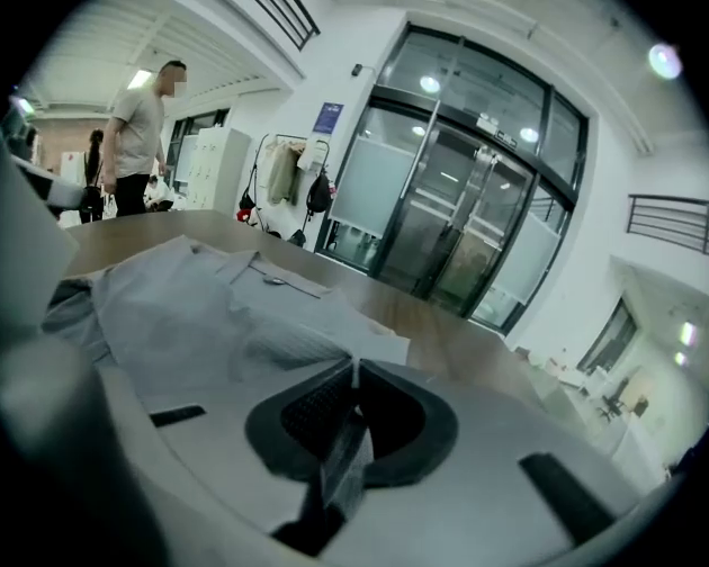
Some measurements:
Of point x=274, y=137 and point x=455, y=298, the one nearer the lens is point x=274, y=137.
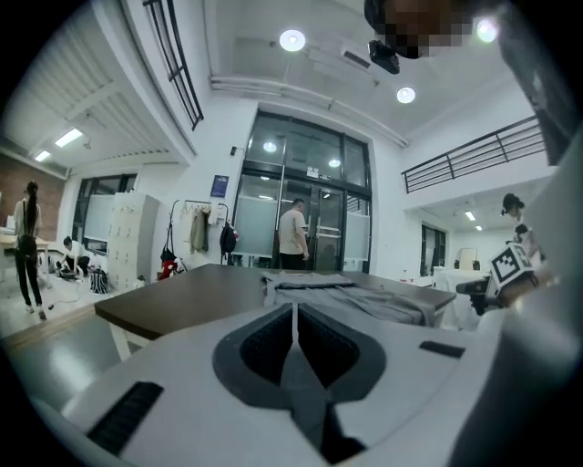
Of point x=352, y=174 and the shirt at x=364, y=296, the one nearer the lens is the shirt at x=364, y=296.
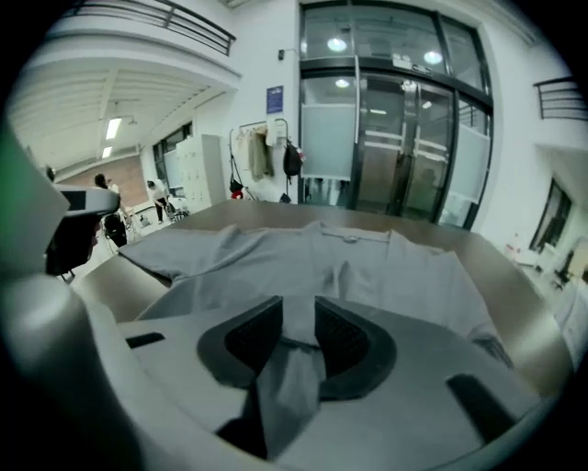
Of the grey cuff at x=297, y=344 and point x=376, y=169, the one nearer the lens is the grey cuff at x=297, y=344.
